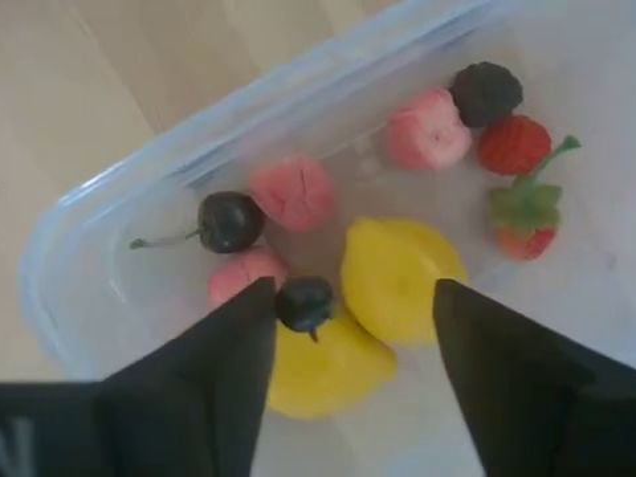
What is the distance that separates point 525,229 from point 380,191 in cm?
6.1

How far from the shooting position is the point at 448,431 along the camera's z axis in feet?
0.659

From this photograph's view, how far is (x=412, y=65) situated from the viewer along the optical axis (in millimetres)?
170

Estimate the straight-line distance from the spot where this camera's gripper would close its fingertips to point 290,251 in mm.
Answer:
76

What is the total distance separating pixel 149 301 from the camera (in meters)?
0.183

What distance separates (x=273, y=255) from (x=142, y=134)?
0.072 m

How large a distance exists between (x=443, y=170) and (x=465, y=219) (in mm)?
24

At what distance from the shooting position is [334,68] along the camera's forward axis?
16.9cm

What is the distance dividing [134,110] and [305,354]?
116 millimetres

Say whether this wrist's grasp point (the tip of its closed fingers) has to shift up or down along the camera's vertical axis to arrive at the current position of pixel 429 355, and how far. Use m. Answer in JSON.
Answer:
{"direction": "down", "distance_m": 0.035}

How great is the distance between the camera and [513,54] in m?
0.171

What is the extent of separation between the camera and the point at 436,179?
6.97 inches

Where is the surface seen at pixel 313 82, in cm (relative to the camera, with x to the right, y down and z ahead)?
(-0.2, -6.2, 17.0)

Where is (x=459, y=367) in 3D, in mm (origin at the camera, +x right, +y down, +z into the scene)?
(31, 28, 93)

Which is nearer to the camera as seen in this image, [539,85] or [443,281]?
[443,281]

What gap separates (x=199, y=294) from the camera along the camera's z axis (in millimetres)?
184

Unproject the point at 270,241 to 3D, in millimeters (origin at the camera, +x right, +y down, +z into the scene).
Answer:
(-20, 1, 180)

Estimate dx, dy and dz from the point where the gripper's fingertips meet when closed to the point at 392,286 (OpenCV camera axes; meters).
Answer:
(0.016, -0.002, 0.037)

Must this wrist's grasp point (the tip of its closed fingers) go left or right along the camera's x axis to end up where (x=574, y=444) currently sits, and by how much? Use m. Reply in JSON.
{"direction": "right", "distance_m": 0.027}

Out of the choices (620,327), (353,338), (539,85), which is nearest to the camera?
(353,338)

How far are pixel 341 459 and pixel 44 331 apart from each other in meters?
0.146

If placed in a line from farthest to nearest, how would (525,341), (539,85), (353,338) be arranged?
(539,85)
(353,338)
(525,341)

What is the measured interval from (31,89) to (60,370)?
0.392 ft

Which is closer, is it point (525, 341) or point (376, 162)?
point (525, 341)

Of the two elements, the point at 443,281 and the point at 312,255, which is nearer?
the point at 443,281

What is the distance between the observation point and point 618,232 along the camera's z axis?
18.7 centimetres

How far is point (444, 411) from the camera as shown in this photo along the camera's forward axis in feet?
0.653
